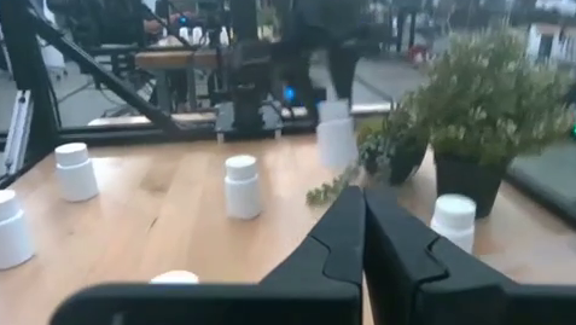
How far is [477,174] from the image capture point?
42.5 cm

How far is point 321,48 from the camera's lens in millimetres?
405

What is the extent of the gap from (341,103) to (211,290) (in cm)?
40.0

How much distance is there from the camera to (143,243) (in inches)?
17.60

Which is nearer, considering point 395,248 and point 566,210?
point 395,248

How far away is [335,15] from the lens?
38.5 cm

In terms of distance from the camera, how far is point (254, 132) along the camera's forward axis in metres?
0.750

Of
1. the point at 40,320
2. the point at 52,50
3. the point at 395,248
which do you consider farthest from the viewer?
the point at 52,50

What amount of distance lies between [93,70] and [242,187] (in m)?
0.405

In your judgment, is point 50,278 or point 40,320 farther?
point 50,278

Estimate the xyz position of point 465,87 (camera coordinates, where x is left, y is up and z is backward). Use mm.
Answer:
(-177, 75, -375)

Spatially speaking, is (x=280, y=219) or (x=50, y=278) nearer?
(x=50, y=278)

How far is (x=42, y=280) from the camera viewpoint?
0.398m

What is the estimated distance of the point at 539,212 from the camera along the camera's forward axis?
0.468m

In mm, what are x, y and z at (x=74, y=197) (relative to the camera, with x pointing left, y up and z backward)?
(277, -45, -536)

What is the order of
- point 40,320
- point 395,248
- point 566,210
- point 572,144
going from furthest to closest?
point 572,144 > point 566,210 > point 40,320 > point 395,248

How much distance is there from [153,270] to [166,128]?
1.291 ft

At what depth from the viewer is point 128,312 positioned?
0.036 meters

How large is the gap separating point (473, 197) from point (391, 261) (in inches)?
16.84

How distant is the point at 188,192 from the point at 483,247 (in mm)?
379

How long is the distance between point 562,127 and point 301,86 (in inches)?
10.48

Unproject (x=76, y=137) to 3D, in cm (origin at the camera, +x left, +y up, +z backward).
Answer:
(38.2, 4.7, -74.2)

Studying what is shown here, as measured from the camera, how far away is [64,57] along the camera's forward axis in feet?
2.367
